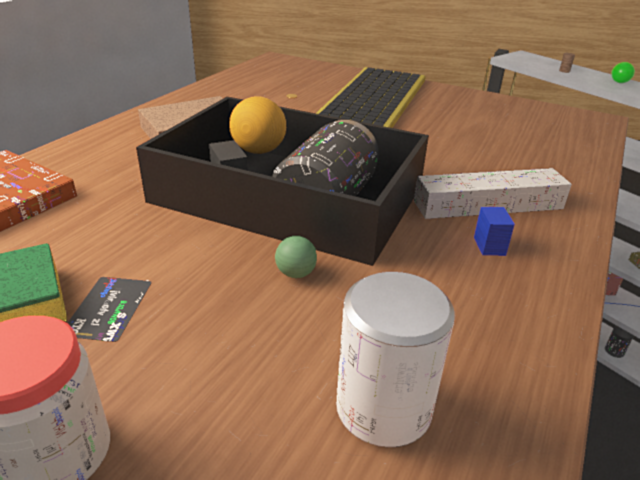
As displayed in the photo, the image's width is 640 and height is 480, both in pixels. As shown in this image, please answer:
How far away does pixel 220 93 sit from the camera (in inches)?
39.87

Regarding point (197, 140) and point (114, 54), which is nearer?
point (197, 140)

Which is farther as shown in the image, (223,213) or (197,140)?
(197,140)

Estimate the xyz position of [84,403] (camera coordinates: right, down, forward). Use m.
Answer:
(-0.148, 0.103, 0.339)

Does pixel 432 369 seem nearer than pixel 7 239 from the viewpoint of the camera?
Yes

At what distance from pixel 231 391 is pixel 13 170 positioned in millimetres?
453

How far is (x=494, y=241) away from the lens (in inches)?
23.26

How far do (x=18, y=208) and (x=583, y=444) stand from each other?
61.3 centimetres

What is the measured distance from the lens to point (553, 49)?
3041 mm

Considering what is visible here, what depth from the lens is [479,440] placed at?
1.319 ft

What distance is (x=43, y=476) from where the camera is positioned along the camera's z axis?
1.099 ft

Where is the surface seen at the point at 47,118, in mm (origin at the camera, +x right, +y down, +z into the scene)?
(-537, -240, 1063)

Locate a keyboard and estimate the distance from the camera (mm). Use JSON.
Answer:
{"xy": [375, 97], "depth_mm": 972}

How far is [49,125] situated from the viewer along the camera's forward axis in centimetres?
107.2

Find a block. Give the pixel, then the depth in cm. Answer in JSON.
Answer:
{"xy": [493, 231], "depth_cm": 58.3}

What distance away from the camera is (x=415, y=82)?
3.481 ft

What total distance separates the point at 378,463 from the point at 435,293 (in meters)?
0.129

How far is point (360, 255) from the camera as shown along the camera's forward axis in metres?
0.577

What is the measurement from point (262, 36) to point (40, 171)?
273.3 cm
